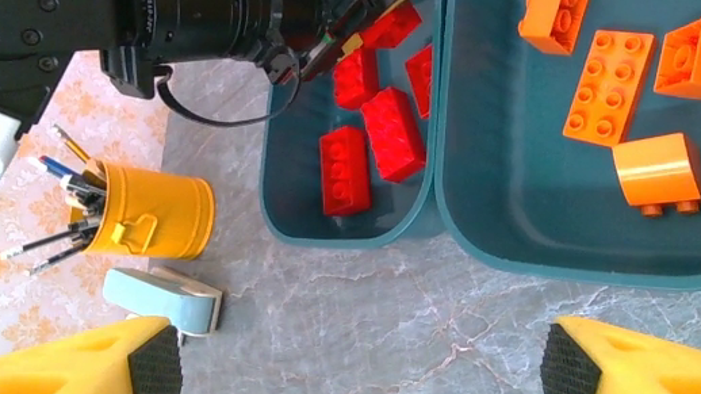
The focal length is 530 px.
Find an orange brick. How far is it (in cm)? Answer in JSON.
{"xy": [619, 58], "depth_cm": 29.0}
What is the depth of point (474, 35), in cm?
32.0
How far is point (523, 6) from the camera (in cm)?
34.6
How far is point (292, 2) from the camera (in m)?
0.280
